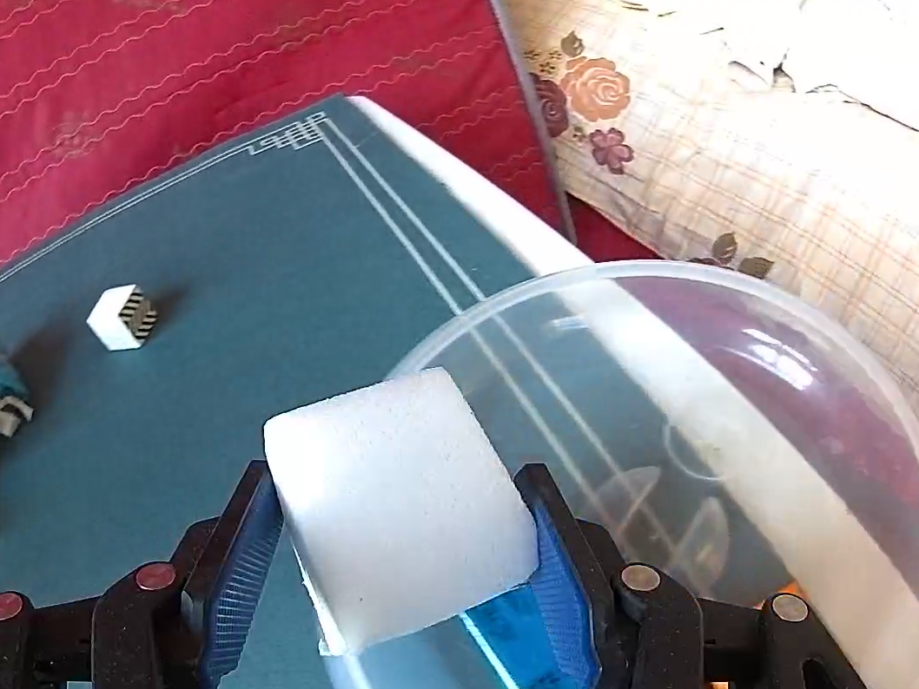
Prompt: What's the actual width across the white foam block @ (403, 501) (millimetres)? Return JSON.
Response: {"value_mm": 46}

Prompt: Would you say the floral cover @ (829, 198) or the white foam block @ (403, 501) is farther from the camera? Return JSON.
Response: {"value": "floral cover"}

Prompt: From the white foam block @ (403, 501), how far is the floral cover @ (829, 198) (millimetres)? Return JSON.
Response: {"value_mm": 827}

